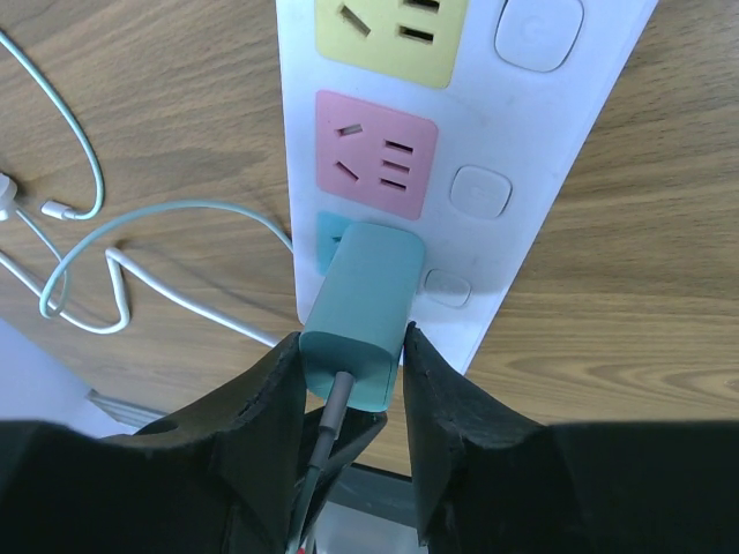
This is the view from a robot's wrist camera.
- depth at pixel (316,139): 12.6 centimetres
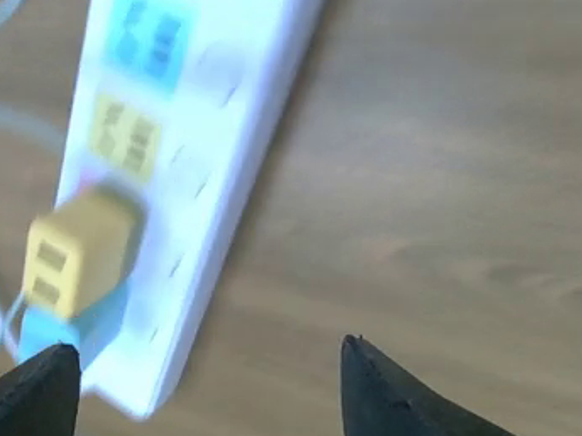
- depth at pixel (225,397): 33.3 centimetres
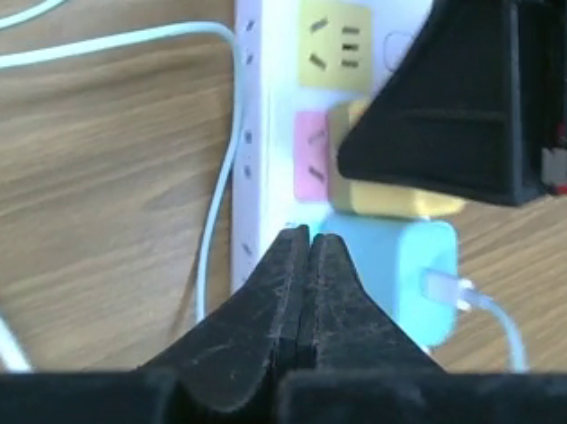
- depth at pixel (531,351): 35.8 centimetres
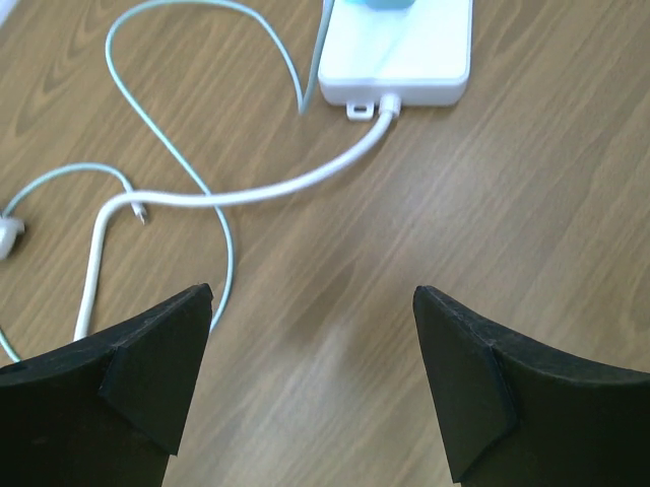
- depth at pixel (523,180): 21.6 centimetres
